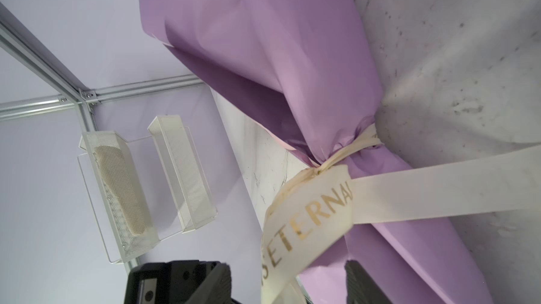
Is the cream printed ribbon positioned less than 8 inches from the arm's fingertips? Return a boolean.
True
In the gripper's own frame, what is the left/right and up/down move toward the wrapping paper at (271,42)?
0.2 inches to the left, 3.5 inches up
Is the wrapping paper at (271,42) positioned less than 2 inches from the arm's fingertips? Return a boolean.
False
